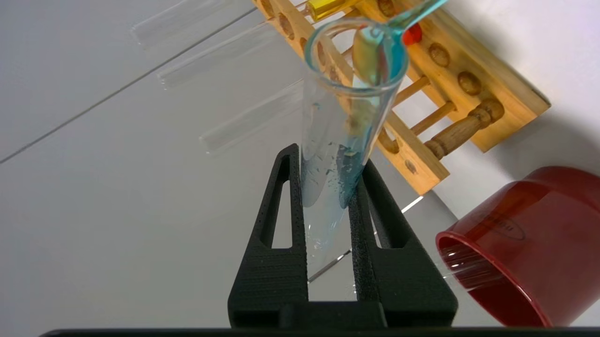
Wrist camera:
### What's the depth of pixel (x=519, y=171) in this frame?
Roughly 24.2 centimetres from the viewpoint.

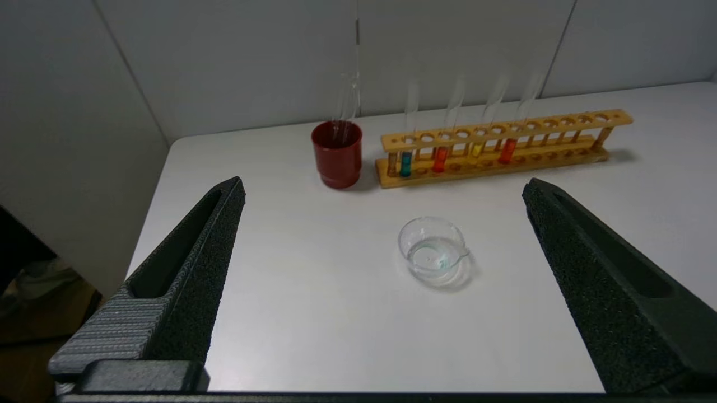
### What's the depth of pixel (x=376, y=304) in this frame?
Roughly 46.0 centimetres from the viewpoint.

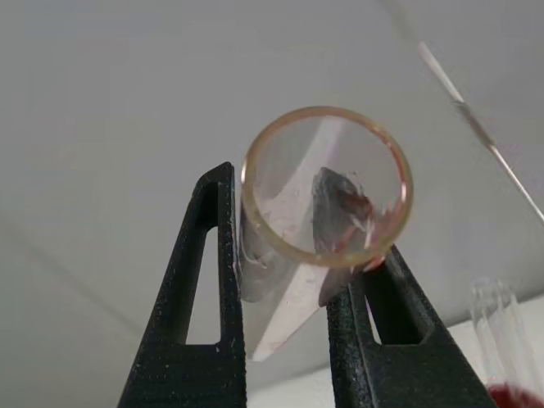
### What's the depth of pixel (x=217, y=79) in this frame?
Roughly 38.5 centimetres from the viewpoint.

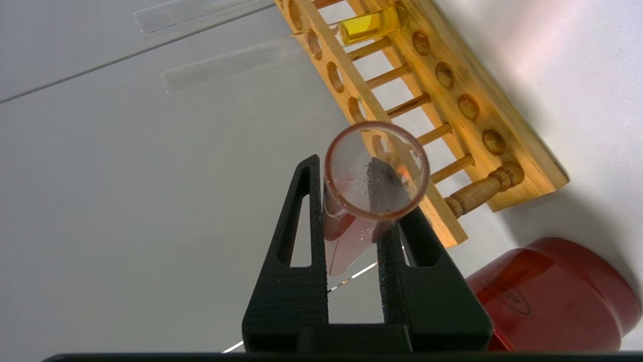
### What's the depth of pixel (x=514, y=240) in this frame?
Roughly 26.9 centimetres from the viewpoint.

